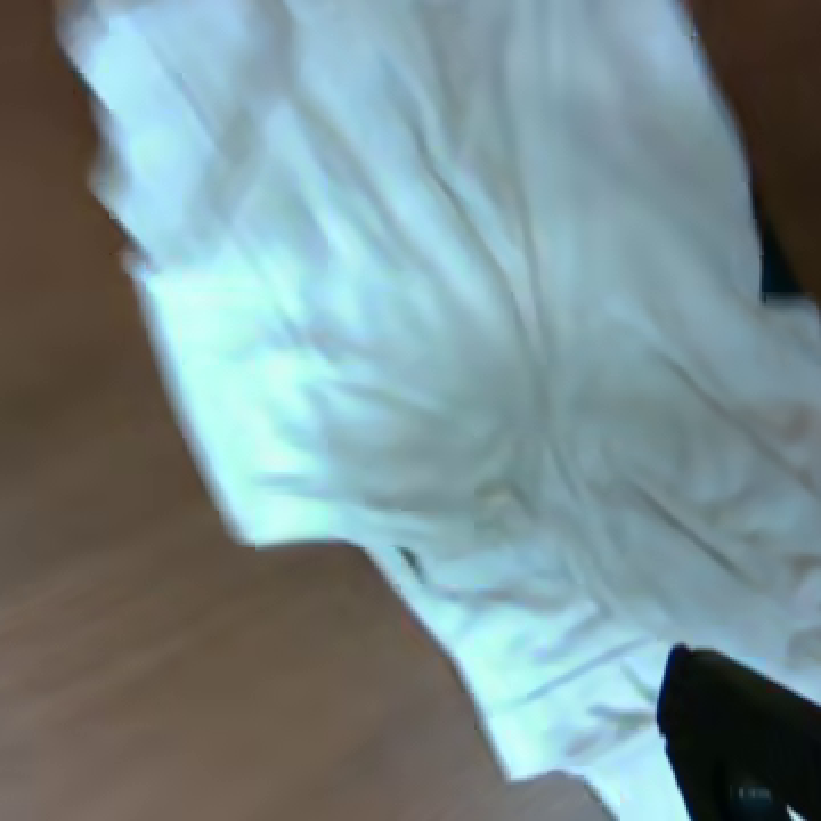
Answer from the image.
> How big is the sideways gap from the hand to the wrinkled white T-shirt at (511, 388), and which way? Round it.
Should be 2 inches right.
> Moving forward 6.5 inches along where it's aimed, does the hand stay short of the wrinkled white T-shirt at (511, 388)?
no
